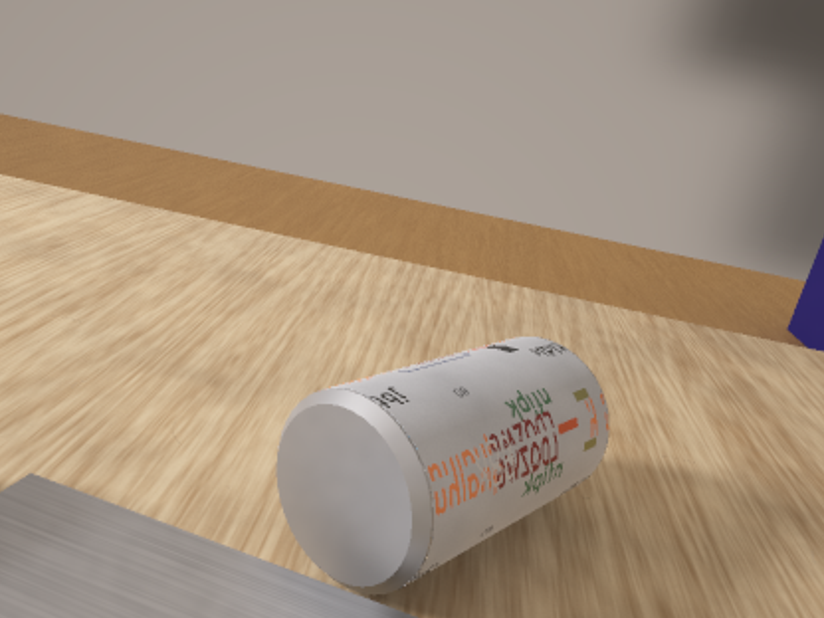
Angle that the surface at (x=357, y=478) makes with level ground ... 90 deg
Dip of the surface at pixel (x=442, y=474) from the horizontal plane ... 55 deg
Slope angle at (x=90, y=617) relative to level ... 0 deg
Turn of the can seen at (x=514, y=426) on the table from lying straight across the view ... 50 deg
